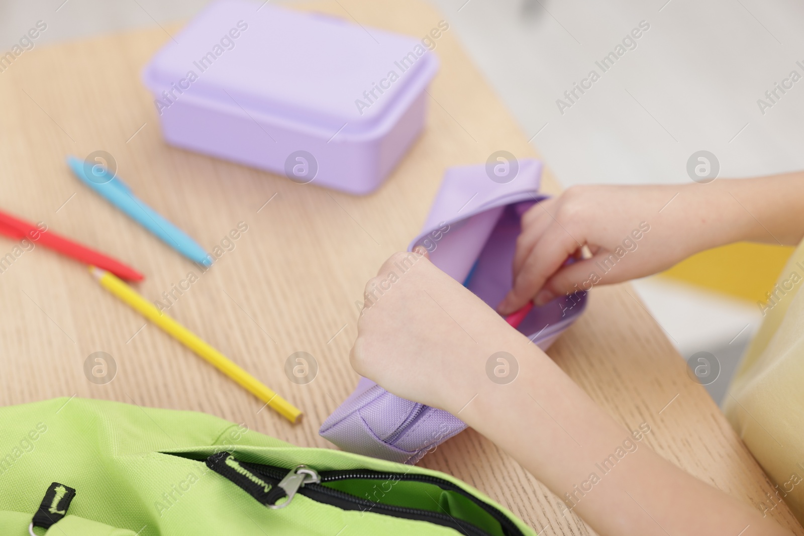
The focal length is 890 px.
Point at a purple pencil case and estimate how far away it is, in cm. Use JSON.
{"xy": [457, 251], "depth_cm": 51.9}
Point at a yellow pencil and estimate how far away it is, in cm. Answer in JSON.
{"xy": [195, 343], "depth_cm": 51.8}
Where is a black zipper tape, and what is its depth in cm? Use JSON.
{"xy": [244, 478], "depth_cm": 42.3}
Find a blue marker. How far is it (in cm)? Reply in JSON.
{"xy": [137, 209], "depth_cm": 58.1}
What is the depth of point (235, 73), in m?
0.583
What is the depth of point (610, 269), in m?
0.529
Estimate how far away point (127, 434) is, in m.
0.450
